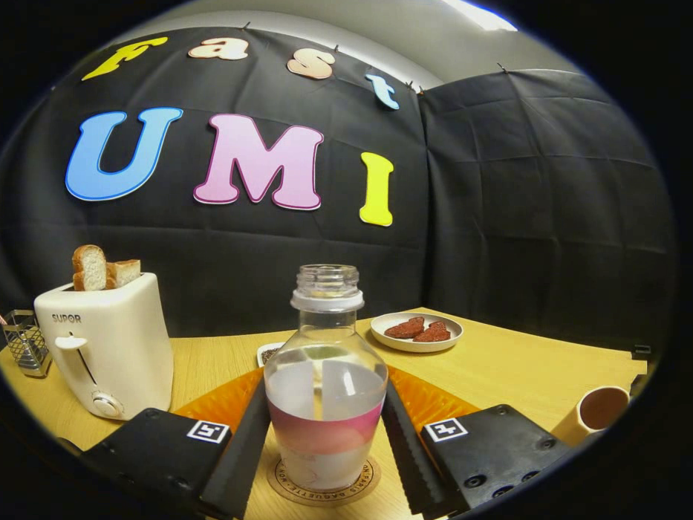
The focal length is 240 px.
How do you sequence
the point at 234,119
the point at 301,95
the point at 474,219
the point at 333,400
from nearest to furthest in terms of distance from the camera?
the point at 333,400, the point at 234,119, the point at 301,95, the point at 474,219

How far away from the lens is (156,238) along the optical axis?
399mm

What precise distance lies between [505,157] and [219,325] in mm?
1239

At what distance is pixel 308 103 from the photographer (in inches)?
24.71

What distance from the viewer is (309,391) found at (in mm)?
87

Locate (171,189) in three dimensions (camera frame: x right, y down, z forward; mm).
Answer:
(-379, -185, 413)

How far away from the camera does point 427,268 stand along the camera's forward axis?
3.434ft

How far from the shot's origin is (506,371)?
301 millimetres

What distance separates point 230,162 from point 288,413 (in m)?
0.60

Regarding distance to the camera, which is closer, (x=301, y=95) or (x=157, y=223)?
(x=157, y=223)

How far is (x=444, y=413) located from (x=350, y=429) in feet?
0.14

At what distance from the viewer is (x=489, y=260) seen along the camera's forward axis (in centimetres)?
86.7

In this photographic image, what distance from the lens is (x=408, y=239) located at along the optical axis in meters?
0.94

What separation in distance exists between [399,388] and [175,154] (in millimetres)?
624

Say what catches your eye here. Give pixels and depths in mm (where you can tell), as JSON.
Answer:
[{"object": "bottle", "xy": [324, 385], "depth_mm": 88}, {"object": "cup", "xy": [595, 411]}, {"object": "wire holder", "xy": [25, 342]}, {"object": "round coaster", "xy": [325, 498]}, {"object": "toaster", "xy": [105, 351]}, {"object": "orange mat", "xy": [434, 400], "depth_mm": 94}]

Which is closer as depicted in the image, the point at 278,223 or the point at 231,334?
the point at 231,334

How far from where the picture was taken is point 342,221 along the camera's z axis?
72.7cm

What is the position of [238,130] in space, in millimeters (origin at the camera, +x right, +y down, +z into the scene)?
(-269, -388, 498)
